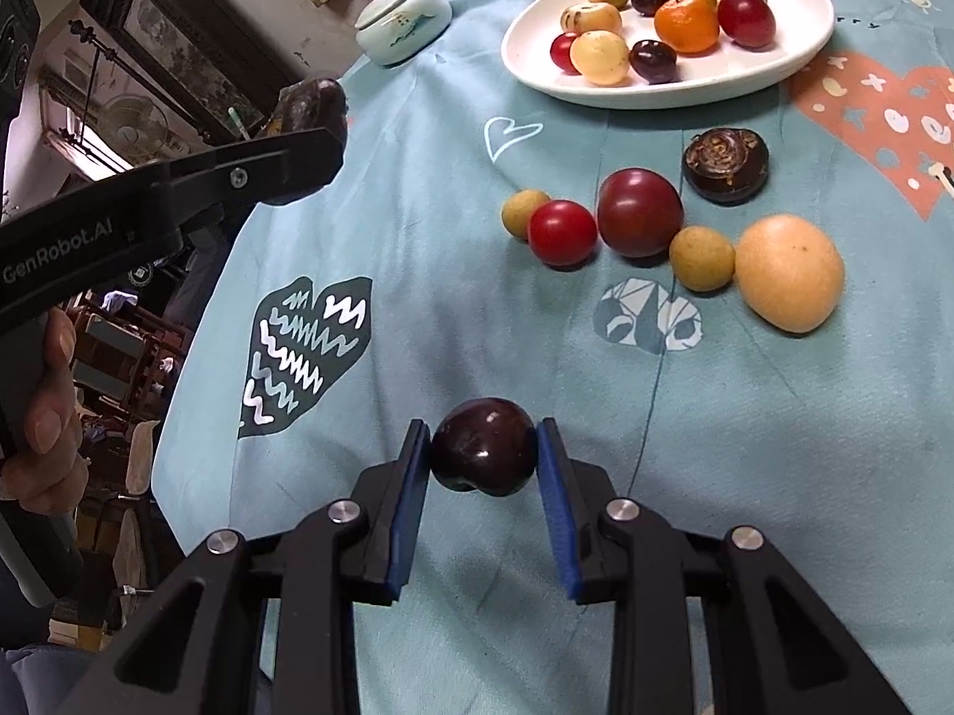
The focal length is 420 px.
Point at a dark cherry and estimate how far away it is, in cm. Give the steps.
Location: (483, 455)
Edges: (478, 491), (492, 397)
Size in the image = sqrt((492 - 478)**2 + (491 - 397)**2) = 95 px
Actual size ~ 2.6 cm
Depth = focal length * actual size / size in the image = 420 * 2.6 / 95 = 11.5 cm
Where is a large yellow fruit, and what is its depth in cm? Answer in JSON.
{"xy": [789, 273], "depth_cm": 11.3}
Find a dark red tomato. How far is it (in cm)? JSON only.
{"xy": [640, 210], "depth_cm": 15.6}
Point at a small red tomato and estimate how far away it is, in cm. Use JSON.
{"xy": [561, 232], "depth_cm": 18.2}
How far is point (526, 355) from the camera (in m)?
0.189
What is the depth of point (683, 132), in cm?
19.3
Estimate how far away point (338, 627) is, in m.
0.049
